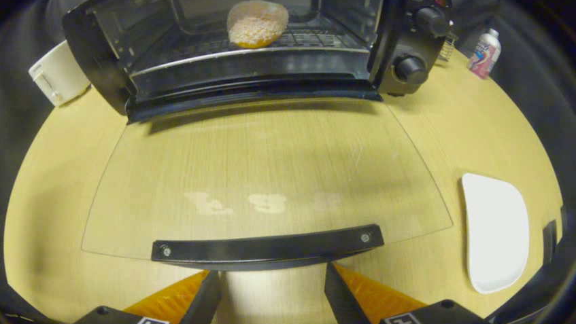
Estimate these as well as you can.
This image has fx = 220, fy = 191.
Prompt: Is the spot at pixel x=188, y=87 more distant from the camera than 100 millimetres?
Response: Yep

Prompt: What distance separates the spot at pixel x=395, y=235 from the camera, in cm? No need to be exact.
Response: 17 centimetres

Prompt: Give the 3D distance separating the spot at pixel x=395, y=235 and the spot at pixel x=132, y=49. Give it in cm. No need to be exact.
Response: 34 centimetres

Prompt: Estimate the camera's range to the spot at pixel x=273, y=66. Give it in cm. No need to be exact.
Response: 21 centimetres

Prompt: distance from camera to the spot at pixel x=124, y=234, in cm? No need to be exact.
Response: 15 centimetres

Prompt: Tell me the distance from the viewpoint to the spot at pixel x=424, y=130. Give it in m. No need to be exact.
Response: 0.24 metres

